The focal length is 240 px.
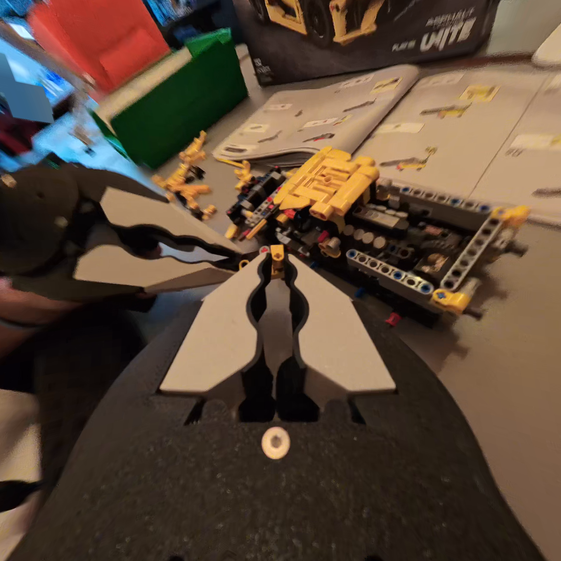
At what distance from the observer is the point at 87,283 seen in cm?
14.5

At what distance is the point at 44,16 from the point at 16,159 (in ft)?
7.905

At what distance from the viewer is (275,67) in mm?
456

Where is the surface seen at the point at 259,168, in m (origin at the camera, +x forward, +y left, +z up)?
(0.337, 0.029, 0.160)

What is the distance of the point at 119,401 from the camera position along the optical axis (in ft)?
0.200

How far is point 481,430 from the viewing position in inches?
4.85

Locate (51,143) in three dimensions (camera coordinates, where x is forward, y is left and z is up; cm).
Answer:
(104.4, 101.4, 60.7)

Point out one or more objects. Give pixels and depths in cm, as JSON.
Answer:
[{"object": "green bin", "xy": [182, 103], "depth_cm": 43.4}]

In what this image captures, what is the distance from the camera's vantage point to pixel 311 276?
11.0cm

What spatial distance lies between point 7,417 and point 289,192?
0.337 meters

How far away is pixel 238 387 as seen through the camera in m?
0.069

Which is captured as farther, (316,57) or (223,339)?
(316,57)

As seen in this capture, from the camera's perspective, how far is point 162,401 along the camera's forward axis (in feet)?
0.200

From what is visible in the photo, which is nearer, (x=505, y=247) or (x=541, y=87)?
(x=505, y=247)

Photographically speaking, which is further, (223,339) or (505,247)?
(505,247)

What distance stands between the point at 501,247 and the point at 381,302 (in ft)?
0.244

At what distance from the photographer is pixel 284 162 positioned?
0.303 metres

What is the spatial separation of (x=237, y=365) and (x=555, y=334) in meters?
0.180
